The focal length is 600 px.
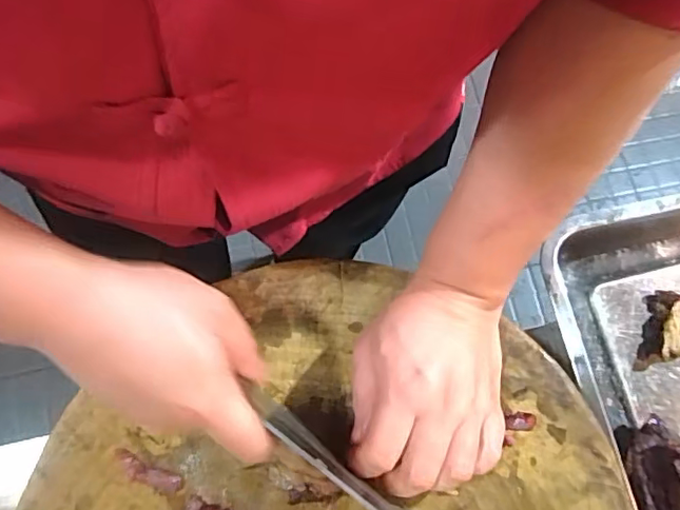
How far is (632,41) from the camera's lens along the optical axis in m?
0.277

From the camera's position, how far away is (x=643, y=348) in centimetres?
48.9

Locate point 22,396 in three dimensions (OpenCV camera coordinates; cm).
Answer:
(-71.3, 32.3, 139.3)

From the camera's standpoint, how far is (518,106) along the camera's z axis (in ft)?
1.051

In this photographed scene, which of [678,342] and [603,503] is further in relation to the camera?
[678,342]

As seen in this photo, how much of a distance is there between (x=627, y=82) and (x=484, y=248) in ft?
0.375

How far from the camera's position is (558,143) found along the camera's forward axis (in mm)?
316

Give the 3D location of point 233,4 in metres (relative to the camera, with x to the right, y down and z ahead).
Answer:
(-0.038, -0.091, 0.226)

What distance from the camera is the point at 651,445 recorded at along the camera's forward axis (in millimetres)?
443

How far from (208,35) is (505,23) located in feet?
0.459

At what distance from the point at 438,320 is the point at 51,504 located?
0.282 metres

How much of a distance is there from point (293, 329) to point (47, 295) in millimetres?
183

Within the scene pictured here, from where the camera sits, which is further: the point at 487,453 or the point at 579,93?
the point at 487,453

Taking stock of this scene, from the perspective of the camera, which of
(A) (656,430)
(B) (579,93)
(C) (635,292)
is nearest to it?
(B) (579,93)

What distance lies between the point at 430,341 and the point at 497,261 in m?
0.063

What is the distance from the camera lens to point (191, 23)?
0.753ft

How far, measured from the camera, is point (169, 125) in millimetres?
254

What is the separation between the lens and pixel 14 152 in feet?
0.931

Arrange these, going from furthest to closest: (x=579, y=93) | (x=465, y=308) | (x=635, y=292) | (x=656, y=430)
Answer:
(x=635, y=292)
(x=656, y=430)
(x=465, y=308)
(x=579, y=93)

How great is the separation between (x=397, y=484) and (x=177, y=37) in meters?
0.266

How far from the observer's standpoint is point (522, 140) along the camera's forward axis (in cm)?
32.4

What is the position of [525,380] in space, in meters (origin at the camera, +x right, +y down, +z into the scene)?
(0.130, 0.088, 0.408)

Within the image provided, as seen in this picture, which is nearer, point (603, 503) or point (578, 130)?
point (578, 130)
